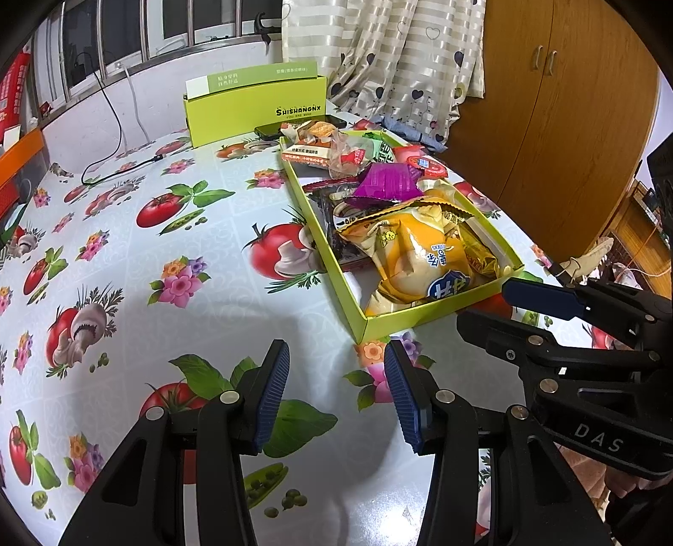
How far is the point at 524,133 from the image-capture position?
629mm

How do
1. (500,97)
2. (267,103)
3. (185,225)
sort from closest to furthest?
(185,225) → (267,103) → (500,97)

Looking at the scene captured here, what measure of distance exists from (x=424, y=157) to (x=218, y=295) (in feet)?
0.837

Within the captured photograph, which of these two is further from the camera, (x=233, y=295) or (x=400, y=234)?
(x=233, y=295)

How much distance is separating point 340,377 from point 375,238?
87 millimetres

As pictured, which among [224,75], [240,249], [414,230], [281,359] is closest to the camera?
[281,359]

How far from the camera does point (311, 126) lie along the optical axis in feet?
0.873

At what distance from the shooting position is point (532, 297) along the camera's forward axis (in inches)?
5.10

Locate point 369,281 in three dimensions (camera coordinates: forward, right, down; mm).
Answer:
(200, 25, 7)

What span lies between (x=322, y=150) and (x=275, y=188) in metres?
0.068

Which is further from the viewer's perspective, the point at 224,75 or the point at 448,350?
the point at 224,75

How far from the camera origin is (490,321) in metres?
0.106

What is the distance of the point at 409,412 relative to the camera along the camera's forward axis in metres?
0.076

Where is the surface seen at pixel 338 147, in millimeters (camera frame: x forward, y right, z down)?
(240, 3, -126)

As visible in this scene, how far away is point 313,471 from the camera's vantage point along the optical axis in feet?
0.369

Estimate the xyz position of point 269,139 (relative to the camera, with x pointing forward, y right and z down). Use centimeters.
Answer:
(38.5, -11.1, -22.4)

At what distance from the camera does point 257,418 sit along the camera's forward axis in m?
0.069

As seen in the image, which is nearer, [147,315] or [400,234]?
[400,234]

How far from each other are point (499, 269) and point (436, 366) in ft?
0.328

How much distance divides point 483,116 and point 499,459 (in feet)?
3.550

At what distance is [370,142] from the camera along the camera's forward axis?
237mm

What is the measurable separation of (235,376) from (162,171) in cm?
36.2

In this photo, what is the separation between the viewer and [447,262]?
15.3cm
